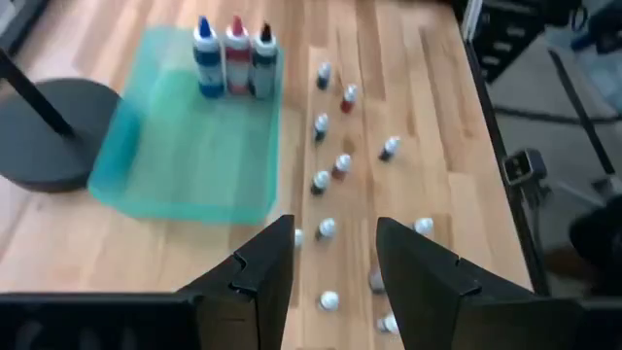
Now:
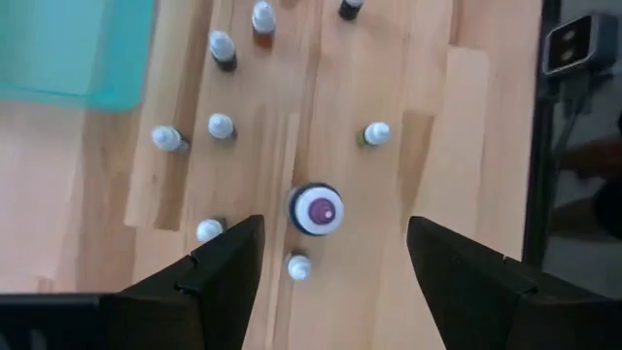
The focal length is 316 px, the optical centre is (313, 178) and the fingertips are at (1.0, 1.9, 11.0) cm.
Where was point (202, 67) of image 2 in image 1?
[302, 193]
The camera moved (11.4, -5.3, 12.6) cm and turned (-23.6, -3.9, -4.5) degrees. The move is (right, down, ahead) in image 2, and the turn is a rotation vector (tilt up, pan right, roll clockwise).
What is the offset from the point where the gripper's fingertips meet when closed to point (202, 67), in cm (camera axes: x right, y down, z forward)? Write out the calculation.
In image 1: (302, 193)
Lens distortion: small
Without the rotation = (302, 193) rotated by (23.6, 3.9, 4.5) degrees = (328, 57)
Shift in x = 328 − 202 = 126 px
Pixels from centre = 328 − 313 = 15 px
Depth = (focal length × move right − pixels from centre × move ahead) / shift = (316 × 11.4 − 15 × 12.6) / 126 = (3602.4 − 189) / 126 = 3413.4 / 126 = 27.1 cm
Right of the camera = (x − centre x) × depth / focal length = (202 − 313) × 27.1 / 316 = -9.5 cm
Down from the camera = (y − centre y) × depth / focal length = (67 − 178) × 27.1 / 316 = -9.5 cm
From the fingertips = (right, down, depth) − fingertips = (-9.5, -9.5, 27.1) − (1.0, 1.9, 11.0) = (-10.5, -11.4, 16.1) cm
Between the fingers? no
